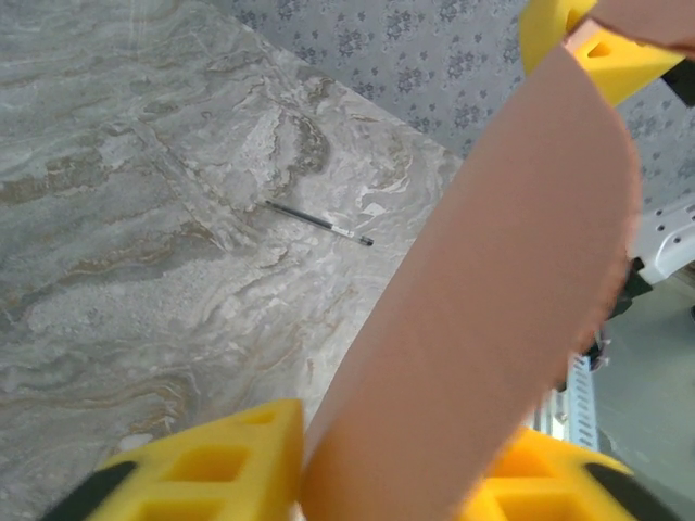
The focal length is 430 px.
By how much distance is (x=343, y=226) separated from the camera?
0.506 m

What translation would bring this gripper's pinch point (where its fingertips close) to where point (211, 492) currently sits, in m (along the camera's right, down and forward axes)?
(-0.021, -0.003, -0.035)

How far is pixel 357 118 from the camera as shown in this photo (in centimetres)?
64.3

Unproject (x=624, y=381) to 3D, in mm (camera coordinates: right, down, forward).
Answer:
(361, 160, 560)

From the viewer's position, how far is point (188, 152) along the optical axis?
1.540 feet

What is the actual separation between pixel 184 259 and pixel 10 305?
0.433 ft

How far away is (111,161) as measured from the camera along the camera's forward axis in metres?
0.421

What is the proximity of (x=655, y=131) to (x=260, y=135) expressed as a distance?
1.959 ft

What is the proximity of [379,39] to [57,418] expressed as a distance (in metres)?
0.660

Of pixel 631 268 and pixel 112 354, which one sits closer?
pixel 112 354

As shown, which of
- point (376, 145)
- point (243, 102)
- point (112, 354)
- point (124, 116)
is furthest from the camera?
point (376, 145)

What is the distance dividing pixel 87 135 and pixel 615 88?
46.2 cm

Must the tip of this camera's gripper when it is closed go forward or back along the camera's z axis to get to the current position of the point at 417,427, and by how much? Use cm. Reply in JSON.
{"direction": "back", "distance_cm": 3.5}

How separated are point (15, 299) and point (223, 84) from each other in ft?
1.198

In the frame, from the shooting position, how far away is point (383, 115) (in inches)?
26.80

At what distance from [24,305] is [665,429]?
70.8cm

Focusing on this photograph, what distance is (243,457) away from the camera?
70 mm

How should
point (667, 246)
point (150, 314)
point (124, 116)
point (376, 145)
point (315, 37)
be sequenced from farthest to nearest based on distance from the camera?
point (315, 37)
point (376, 145)
point (124, 116)
point (667, 246)
point (150, 314)

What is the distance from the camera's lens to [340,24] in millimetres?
687

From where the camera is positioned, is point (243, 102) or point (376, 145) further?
point (376, 145)

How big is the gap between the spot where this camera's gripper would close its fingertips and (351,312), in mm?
349

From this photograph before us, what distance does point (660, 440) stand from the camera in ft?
1.718

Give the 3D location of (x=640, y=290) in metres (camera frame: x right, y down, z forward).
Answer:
(0.303, 0.031, 0.445)

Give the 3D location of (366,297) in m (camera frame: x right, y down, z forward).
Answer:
(0.015, 0.040, 0.460)

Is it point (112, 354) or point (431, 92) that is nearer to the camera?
point (112, 354)

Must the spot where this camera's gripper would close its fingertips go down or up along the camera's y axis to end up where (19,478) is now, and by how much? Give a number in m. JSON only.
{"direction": "down", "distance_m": 0.101}

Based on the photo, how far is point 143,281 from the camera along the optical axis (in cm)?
36.8
